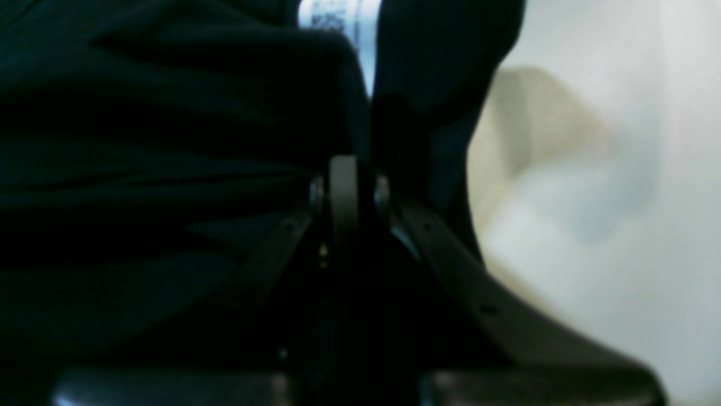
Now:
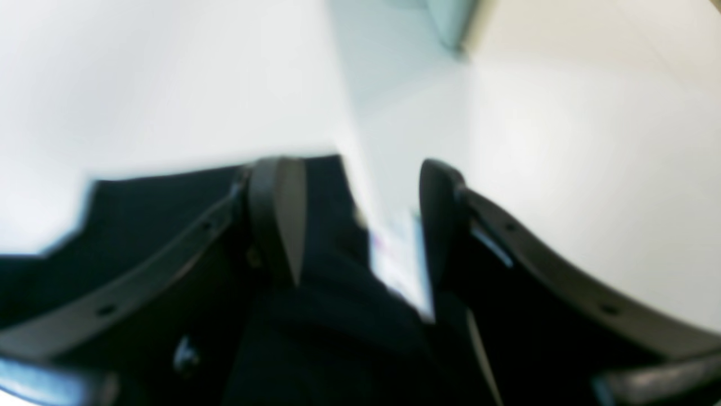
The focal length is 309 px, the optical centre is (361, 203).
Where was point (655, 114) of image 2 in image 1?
out of view
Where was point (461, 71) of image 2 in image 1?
out of view
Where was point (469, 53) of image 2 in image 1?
out of view
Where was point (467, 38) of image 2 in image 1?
out of view
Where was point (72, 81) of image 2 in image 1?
out of view
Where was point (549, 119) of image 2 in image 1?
out of view
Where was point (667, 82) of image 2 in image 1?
out of view
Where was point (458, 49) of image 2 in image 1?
out of view
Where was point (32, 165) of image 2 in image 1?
out of view
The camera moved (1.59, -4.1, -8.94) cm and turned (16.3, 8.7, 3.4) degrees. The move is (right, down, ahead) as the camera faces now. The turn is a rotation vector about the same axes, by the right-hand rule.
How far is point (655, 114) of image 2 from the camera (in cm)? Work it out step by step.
Same point in image 1: out of view, so can't triangulate
Estimated depth ≈ 33.7 cm
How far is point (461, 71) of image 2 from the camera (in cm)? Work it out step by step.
Same point in image 1: out of view, so can't triangulate
Estimated depth ≈ 33.1 cm
